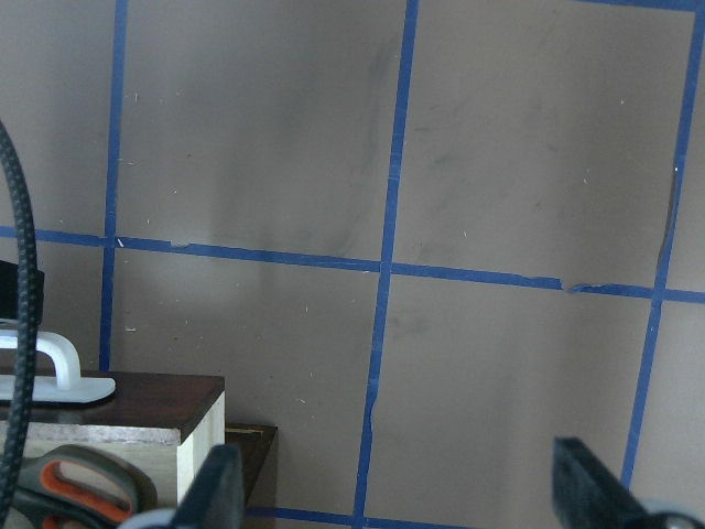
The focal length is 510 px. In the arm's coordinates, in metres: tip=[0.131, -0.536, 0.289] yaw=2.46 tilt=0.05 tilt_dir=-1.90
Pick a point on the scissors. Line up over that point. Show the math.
Scissors: pixel (74, 484)
Spot straight below the gripper: (377, 313)
Error right in the image: about -0.175 m
Error up in the image: about -0.067 m
Image right, in the arm's axes = (cos(yaw), sin(yaw)) = (cos(2.46), sin(2.46)) = (-0.777, 0.630)
Image up, in the arm's axes = (-sin(yaw), cos(yaw)) = (-0.630, -0.777)
Move = error right * image right + error up * image up = -0.175 * (-0.777, 0.630) + (-0.067) * (-0.630, -0.777) = (0.178, -0.058) m
New position = tip + move = (0.131, -0.536) + (0.178, -0.058) = (0.309, -0.594) m
Distance to move = sqrt(0.178^2 + (-0.058)^2) = 0.187 m
Lined up to begin with (within 0.02 m)? 0.187 >= 0.02, so no
